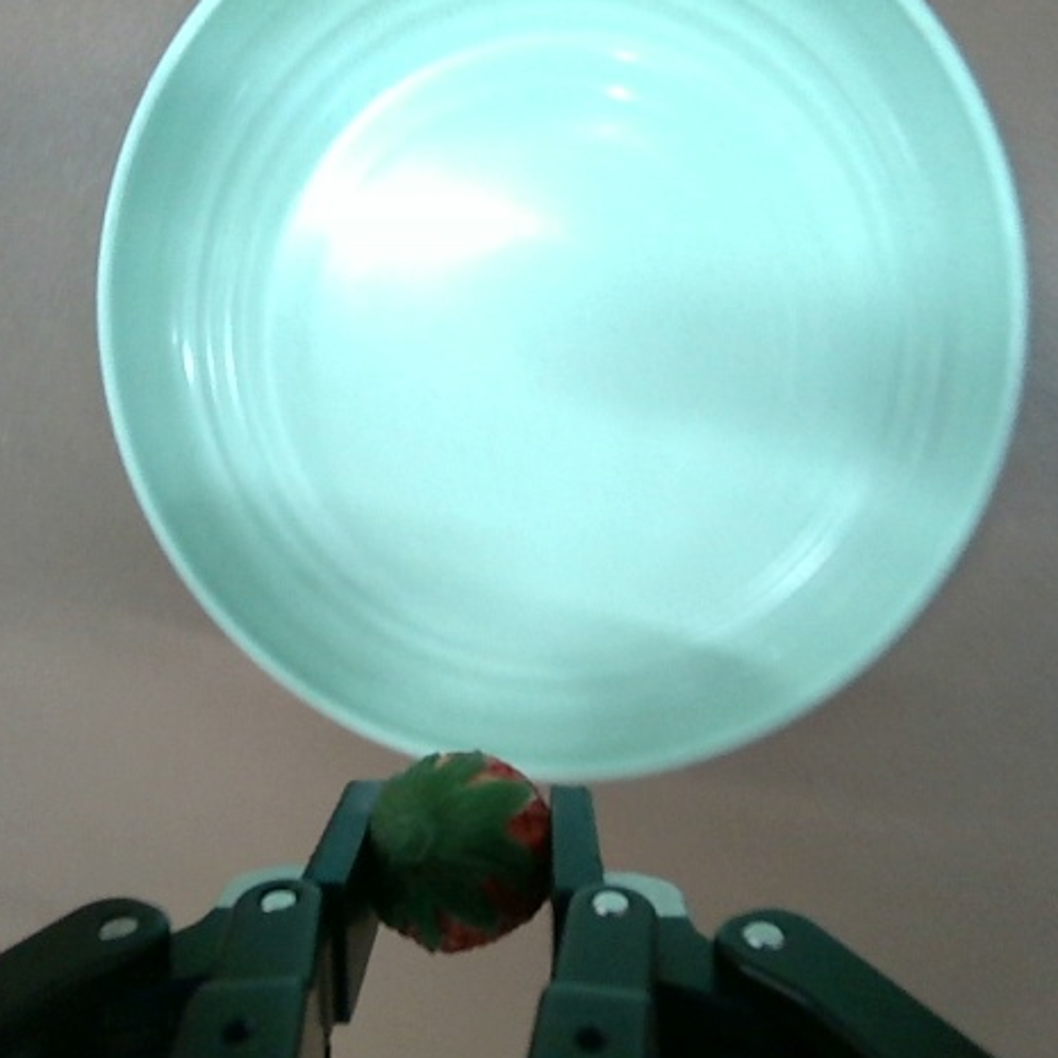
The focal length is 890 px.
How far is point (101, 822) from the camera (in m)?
0.273
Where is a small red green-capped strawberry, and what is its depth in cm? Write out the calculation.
Location: (458, 849)
Edges: (455, 753), (467, 950)
Apparent span = √((467 - 455)² + (950 - 753)²) = 197 px
Actual span ≈ 3.0 cm
Depth = focal length × actual span / apparent span = 890 × 3.0 / 197 = 13.6 cm
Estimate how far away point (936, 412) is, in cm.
19.0
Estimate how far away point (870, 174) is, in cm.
18.4
